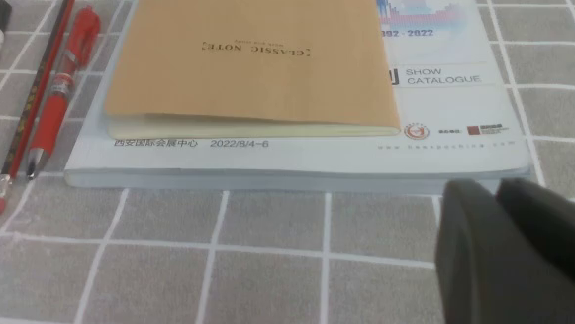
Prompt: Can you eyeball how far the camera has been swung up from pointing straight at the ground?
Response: 43°

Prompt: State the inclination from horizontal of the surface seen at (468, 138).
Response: 0°

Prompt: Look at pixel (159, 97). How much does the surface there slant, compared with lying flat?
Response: 4°

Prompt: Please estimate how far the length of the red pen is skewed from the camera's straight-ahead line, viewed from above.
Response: 0°

